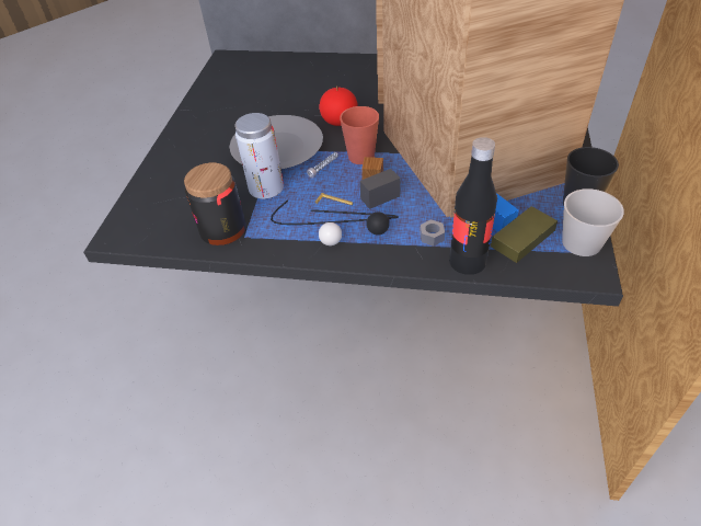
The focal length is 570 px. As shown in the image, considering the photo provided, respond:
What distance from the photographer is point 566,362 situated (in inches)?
64.74

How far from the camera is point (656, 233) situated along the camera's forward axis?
3.989ft

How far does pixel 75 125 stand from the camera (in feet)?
8.657

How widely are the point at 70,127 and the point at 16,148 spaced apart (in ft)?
0.792

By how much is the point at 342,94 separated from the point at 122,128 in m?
1.767

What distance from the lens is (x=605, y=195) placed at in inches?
36.21

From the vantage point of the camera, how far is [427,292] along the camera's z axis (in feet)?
6.068

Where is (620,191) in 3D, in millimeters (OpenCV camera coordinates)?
(697, -185, 1484)

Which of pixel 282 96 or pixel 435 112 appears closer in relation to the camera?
pixel 435 112

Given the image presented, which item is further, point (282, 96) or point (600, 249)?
point (282, 96)

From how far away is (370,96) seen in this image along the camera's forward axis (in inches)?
51.23

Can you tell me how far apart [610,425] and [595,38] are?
0.965 meters

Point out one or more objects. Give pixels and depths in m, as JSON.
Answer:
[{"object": "bottle", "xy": [474, 212], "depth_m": 0.825}, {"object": "ball", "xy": [330, 233], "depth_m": 0.954}, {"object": "cup", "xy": [589, 166], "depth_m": 0.995}]

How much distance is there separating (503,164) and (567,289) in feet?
0.772

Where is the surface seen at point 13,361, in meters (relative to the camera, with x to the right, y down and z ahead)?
(-1.028, 0.299, 1.753)

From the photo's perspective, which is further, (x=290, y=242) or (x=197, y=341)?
(x=197, y=341)

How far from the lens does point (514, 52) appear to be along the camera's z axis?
0.818 metres

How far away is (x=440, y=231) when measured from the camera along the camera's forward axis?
3.158 ft
